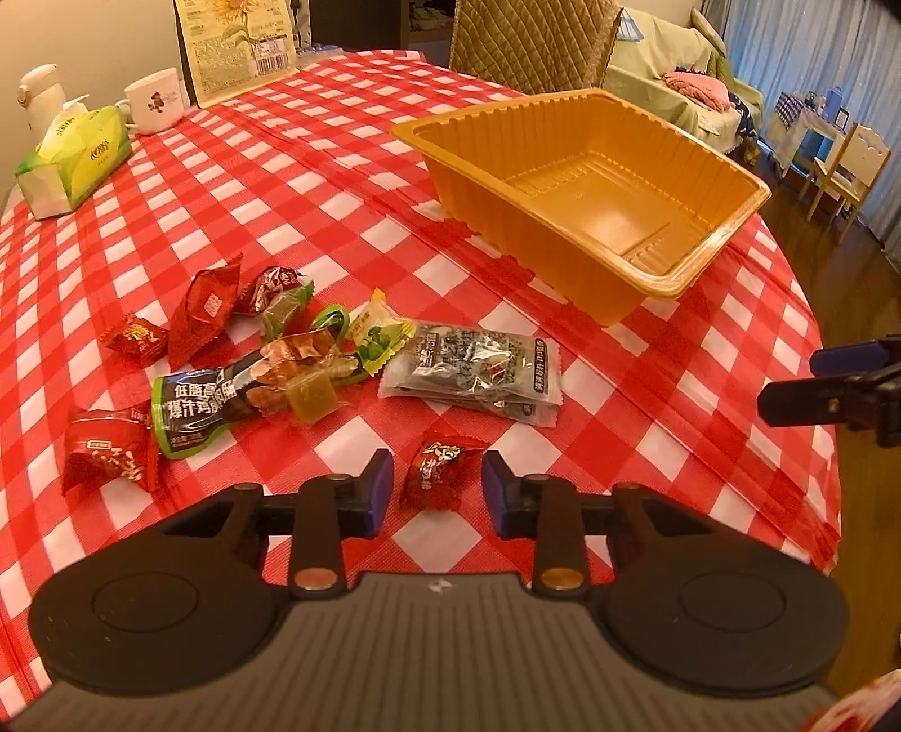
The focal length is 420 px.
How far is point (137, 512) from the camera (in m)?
0.157
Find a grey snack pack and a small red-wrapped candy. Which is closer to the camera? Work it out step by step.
Grey snack pack: pixel (473, 374), depth: about 19.3 cm
Small red-wrapped candy: pixel (436, 476), depth: about 16.6 cm
Compare the depths: 16.6 < 19.3
Closer to the camera: small red-wrapped candy
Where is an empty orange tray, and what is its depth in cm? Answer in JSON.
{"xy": [722, 235], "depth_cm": 21.2}
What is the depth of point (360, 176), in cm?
32.9
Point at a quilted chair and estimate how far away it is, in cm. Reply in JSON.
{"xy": [535, 40], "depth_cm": 77.6}
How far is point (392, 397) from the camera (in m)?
0.207
